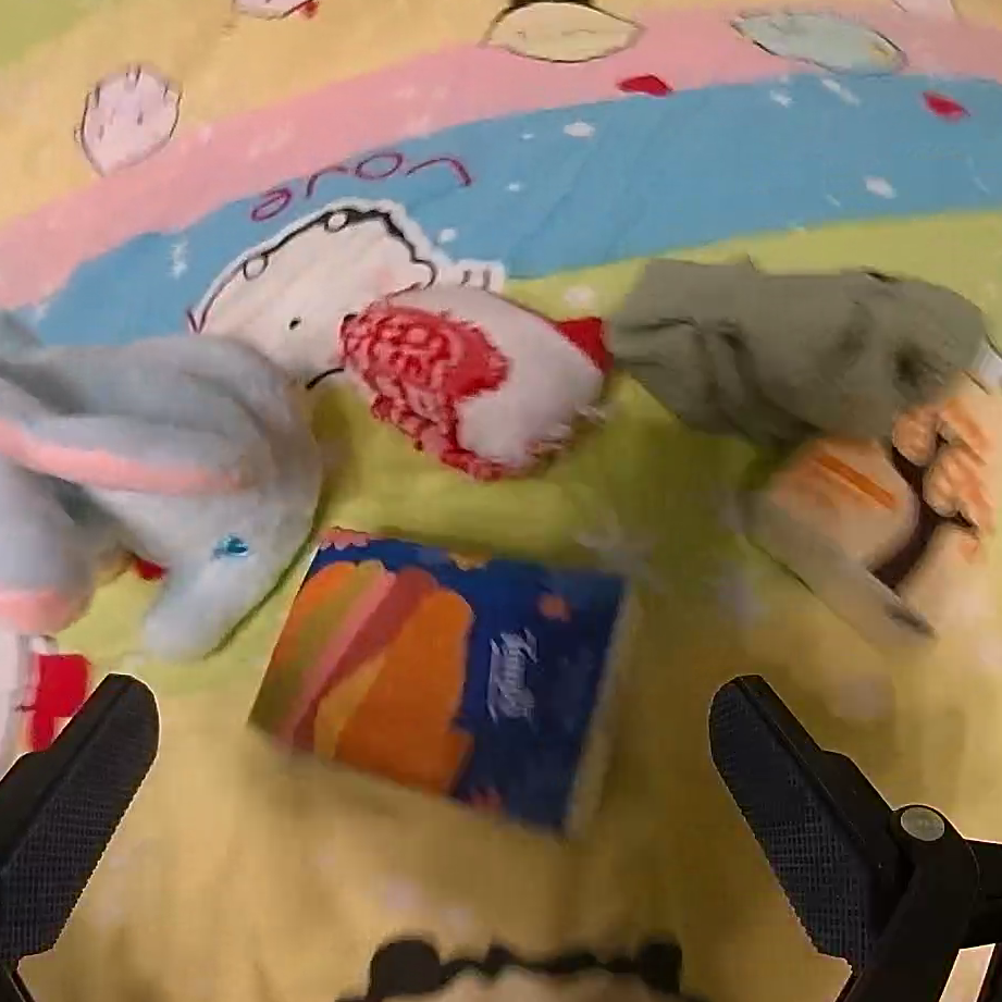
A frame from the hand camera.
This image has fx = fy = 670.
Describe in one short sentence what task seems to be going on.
The gripper seems to be moving in to pick up the blue-and-orange pack from among soft items on a colourful printed cloth.
What's the actual width across the blue-and-orange tissue pack at <452, 679>, in millimetres?
49 mm
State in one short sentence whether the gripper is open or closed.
The gripper is open.
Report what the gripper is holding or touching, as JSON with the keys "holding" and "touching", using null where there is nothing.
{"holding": null, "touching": null}
